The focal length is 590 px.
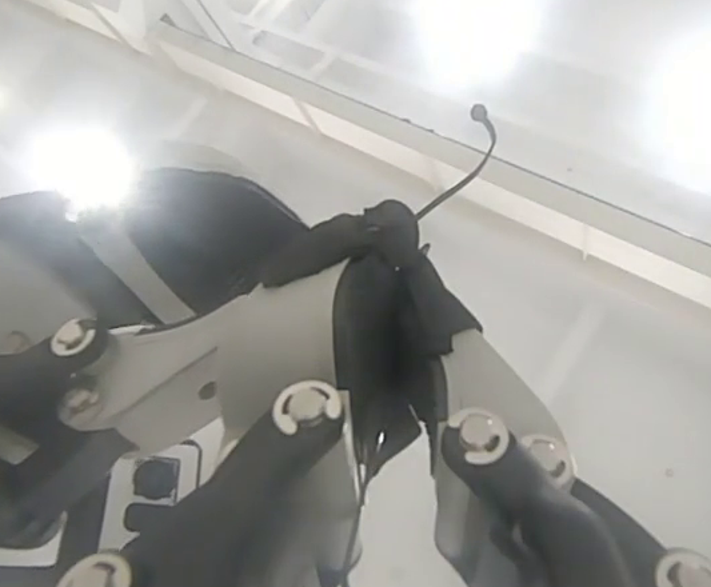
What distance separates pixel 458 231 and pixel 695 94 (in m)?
2.065

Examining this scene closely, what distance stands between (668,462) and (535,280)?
5.865 ft

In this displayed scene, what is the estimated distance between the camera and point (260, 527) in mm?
81

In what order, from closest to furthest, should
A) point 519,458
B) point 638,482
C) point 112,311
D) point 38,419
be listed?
point 519,458 → point 38,419 → point 112,311 → point 638,482

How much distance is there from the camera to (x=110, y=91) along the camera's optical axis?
5376 millimetres

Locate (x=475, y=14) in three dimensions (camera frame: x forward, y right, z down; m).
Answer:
(4.645, 0.990, -2.247)

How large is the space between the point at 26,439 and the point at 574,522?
0.116 metres

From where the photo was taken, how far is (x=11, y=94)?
5464mm

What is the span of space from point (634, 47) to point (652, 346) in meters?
2.339

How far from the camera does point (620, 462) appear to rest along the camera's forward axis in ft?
15.299

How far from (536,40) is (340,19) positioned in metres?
1.637

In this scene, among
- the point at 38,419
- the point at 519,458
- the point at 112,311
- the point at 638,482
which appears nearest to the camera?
the point at 519,458

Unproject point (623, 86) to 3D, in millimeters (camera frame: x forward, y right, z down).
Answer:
(4279, 2044, -1570)

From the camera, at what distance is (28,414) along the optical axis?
0.136 meters

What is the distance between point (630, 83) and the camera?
4.265 m

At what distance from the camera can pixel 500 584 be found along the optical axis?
0.085 metres

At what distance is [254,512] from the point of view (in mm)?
82

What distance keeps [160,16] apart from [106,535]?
549.6cm

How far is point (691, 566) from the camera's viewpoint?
70 mm

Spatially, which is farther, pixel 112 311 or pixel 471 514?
pixel 112 311

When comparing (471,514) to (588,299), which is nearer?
(471,514)

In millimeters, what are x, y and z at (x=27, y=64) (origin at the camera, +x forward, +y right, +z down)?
(5511, -2855, -2035)
